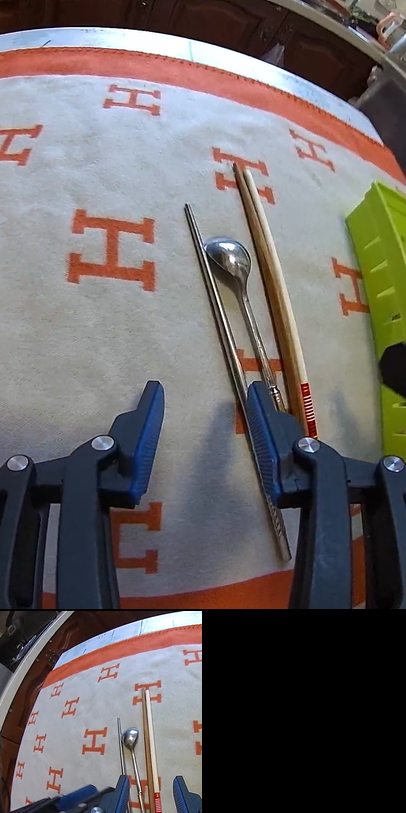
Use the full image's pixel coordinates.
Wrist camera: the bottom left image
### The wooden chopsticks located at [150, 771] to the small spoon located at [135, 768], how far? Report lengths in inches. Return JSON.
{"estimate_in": 0.8}

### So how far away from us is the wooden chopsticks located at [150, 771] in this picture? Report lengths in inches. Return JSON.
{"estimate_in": 6.8}

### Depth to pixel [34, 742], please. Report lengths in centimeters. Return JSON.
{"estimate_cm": 37.9}

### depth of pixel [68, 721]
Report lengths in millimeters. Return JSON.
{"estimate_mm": 326}

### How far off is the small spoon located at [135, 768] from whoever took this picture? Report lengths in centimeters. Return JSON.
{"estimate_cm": 18.8}

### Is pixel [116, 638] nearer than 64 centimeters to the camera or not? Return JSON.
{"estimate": true}

